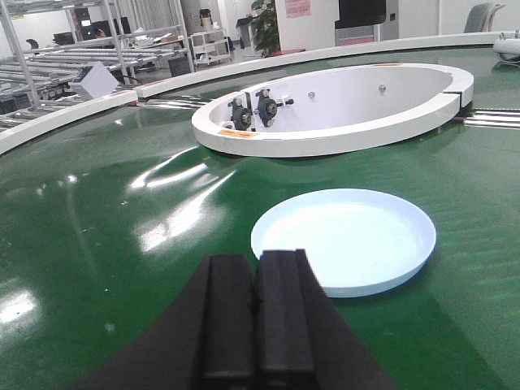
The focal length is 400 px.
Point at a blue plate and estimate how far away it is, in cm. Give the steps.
Location: (344, 238)
Edge pixels: (251, 243), (435, 243)
Size in the image = 435 - 251 = 184 px
True size ≈ 17.9 cm
Distance from the camera = focal length * true size / size in the image = 400 * 17.9 / 184 = 38.9 cm
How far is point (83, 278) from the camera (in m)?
0.444
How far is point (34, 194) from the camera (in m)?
0.714
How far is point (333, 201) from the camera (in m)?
0.490
